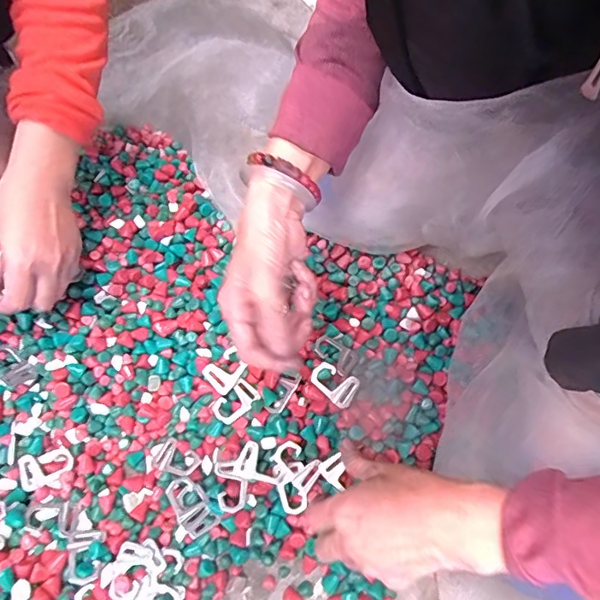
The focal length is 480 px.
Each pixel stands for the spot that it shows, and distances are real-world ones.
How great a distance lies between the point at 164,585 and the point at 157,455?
0.105m

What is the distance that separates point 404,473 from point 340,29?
12.75 inches

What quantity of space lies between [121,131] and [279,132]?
1.092ft

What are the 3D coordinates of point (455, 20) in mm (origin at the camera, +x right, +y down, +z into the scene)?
(74, -134, 230)

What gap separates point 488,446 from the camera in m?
0.412

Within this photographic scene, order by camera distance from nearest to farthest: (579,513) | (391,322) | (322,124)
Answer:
(579,513)
(322,124)
(391,322)

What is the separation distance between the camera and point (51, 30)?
1.313 ft

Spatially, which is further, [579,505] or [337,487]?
[337,487]

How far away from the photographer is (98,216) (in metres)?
0.514

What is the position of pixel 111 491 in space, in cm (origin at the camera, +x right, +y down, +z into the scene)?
(-16.9, 17.1, 43.3)

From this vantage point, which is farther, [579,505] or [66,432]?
[66,432]

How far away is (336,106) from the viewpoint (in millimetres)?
370

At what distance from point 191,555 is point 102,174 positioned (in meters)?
0.412

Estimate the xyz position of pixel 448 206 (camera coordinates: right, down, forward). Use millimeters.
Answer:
(106, -67, 343)

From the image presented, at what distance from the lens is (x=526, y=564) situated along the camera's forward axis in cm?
26.9

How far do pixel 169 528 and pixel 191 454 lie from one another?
0.063 meters

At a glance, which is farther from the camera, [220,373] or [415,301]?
[415,301]

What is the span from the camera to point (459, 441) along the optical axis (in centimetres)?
41.5

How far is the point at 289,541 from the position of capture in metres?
0.413

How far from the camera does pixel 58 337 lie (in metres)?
0.446

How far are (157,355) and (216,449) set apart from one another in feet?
0.364

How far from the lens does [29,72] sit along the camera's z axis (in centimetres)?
40.0

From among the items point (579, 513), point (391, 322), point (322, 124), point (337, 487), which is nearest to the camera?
point (579, 513)
